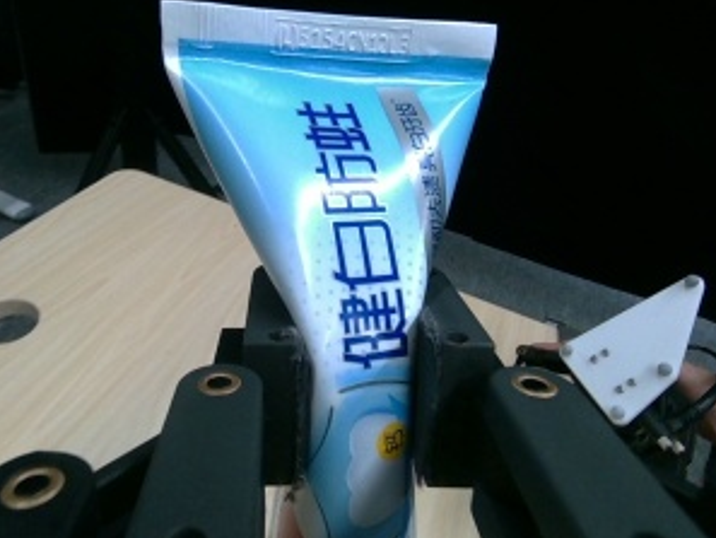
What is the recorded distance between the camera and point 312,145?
0.296ft

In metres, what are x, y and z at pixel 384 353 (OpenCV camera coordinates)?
(0.004, 0.014, 0.087)

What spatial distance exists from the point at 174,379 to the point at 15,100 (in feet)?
7.279

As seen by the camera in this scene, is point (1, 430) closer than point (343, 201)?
No

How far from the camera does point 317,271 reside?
87 mm

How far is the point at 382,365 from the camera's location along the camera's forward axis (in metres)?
0.087

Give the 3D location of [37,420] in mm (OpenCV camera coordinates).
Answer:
(-218, 103, 333)

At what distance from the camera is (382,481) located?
89mm

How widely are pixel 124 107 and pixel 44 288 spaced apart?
1187 millimetres

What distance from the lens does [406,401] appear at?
8.9 cm

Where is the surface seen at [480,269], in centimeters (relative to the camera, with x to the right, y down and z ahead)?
(34.9, -0.1, 155.8)

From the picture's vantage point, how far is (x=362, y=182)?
90 millimetres

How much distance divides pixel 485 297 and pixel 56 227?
1171mm

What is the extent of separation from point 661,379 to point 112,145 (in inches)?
60.54

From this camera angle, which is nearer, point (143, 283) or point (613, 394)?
point (613, 394)

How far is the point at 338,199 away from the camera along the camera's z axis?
89mm

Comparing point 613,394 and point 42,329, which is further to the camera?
point 42,329

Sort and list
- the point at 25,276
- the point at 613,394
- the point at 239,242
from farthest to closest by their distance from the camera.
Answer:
the point at 239,242, the point at 25,276, the point at 613,394

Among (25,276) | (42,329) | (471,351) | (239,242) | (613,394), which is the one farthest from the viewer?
(239,242)

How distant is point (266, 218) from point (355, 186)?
0.016m

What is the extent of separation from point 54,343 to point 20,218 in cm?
133.8

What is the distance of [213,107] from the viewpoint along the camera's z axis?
87mm

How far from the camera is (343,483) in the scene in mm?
87
